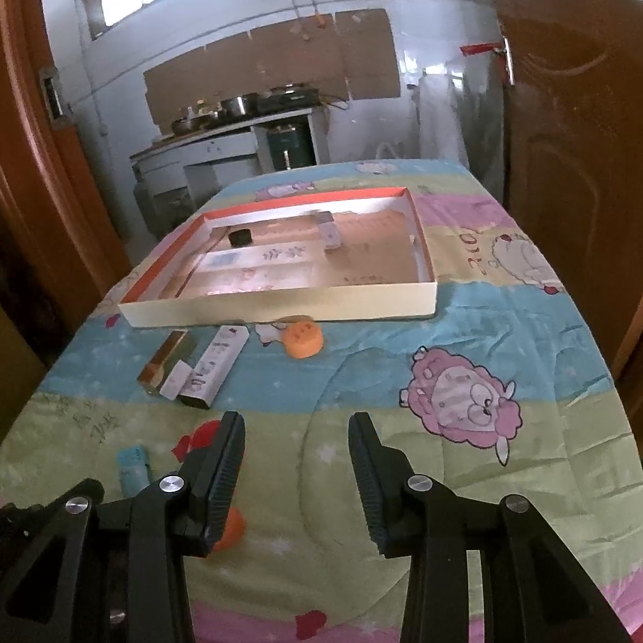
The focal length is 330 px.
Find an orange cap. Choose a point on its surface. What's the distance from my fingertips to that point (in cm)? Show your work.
Where the fingertips would meet: at (302, 426), depth ~ 12.9 cm
Orange cap: at (303, 337), depth ~ 24.2 cm
Ahead = object depth - fingertip depth = 24.2 - 12.9 = 11.3 cm
Right of the fingertips ~ 0.2 cm
Down from the fingertips ~ -3.5 cm
Distance = sqrt(ahead**2 + right**2 + down**2) = sqrt(11.3**2 + 0.2**2 + (-3.5)**2) = 11.8 cm
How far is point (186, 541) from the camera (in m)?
0.064
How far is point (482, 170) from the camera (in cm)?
134.7
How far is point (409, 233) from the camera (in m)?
0.343
